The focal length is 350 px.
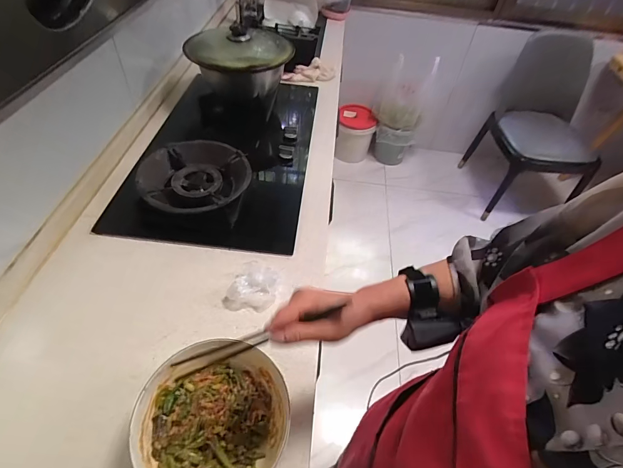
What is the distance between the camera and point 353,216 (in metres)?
1.707

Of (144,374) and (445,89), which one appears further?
(445,89)

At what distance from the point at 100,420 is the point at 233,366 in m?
0.221

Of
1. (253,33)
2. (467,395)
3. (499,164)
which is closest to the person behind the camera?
(467,395)

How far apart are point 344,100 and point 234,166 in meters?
1.177

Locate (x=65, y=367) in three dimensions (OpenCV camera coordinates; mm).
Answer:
(-453, 246, 645)

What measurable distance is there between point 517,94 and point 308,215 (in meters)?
0.982

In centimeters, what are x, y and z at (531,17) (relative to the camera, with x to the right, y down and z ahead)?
(79.7, -78.3, 126.4)

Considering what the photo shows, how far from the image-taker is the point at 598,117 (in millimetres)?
1328

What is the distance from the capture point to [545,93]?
1.380 meters

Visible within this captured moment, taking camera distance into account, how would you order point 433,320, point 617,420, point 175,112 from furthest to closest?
1. point 175,112
2. point 433,320
3. point 617,420

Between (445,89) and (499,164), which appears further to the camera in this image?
(499,164)

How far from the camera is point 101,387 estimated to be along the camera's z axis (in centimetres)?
59.2

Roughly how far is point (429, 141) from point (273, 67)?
1081 millimetres

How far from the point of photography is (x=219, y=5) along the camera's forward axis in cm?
135.8

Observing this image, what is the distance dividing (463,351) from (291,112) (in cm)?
277.3

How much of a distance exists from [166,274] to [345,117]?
140.0 cm

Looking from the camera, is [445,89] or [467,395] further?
[445,89]

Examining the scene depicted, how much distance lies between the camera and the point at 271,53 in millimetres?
1011

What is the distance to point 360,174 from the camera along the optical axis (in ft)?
6.181

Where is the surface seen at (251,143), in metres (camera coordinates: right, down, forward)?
(-0.194, -0.291, 1.126)

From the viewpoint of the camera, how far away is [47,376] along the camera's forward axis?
2.081 feet

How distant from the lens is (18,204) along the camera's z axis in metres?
0.650
